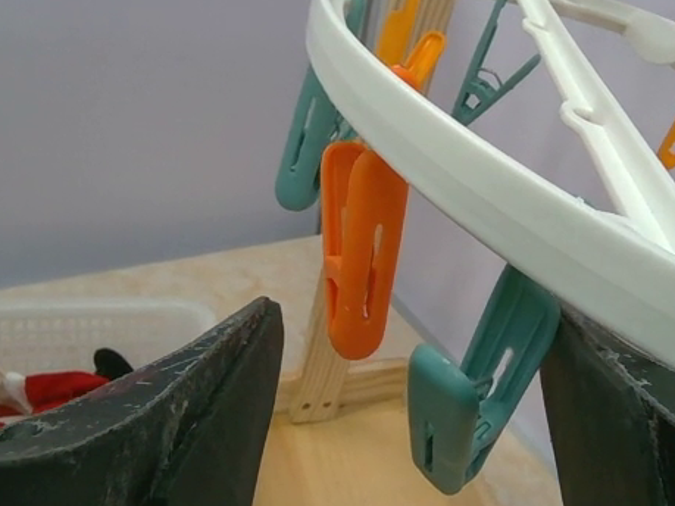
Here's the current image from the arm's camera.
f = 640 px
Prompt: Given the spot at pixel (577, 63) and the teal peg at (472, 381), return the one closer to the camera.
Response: the teal peg at (472, 381)

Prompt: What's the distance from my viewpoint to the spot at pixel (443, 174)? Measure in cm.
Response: 11.7 centimetres

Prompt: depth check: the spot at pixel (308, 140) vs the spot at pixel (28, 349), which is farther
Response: the spot at pixel (28, 349)

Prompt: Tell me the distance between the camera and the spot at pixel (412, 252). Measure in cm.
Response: 85.8 centimetres

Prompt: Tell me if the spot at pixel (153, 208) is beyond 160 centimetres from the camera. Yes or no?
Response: no

